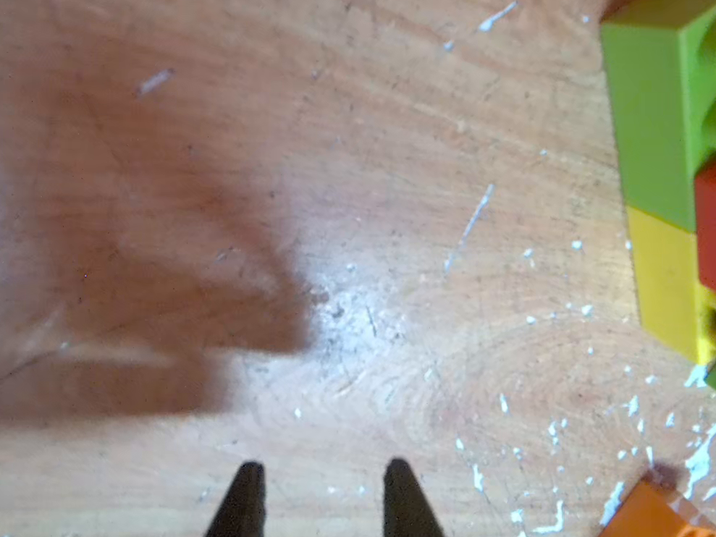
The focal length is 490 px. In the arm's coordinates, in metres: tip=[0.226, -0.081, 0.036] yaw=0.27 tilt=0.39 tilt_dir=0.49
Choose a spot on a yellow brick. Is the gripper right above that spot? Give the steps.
Yellow brick: at (680, 307)
Spot straight below the gripper: (286, 406)
Gap right in the picture ≈ 0.111 m
Gap up in the picture ≈ 0.008 m
Picture right, in the arm's axes = (cos(yaw), sin(yaw)) = (cos(0.27), sin(0.27)) = (0.964, 0.267)
Picture up, in the arm's axes = (-sin(yaw), cos(yaw)) = (-0.267, 0.964)
Move = gap right * picture right + gap up * picture up = 0.111 * (0.964, 0.267) + 0.008 * (-0.267, 0.964) = (0.105, 0.037) m
Target = tip + move = (0.226, -0.081) + (0.105, 0.037) = (0.331, -0.044) m
Length of the move = sqrt(0.105^2 + 0.037^2) = 0.111 m
Lined up (within 0.02 m)? 0.111 >= 0.02, so no
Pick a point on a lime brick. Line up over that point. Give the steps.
Lime brick: at (704, 66)
Spot straight below the gripper: (286, 406)
Gap right in the picture ≈ 0.084 m
Gap up in the picture ≈ 0.071 m
Picture right, in the arm's axes = (cos(yaw), sin(yaw)) = (cos(0.27), sin(0.27)) = (0.964, 0.267)
Picture up, in the arm's axes = (-sin(yaw), cos(yaw)) = (-0.267, 0.964)
Move = gap right * picture right + gap up * picture up = 0.084 * (0.964, 0.267) + 0.071 * (-0.267, 0.964) = (0.062, 0.091) m
Target = tip + move = (0.226, -0.081) + (0.062, 0.091) = (0.288, 0.010) m
Length of the move = sqrt(0.062^2 + 0.091^2) = 0.110 m
Already lined up (within 0.02 m)? 0.110 >= 0.02, so no
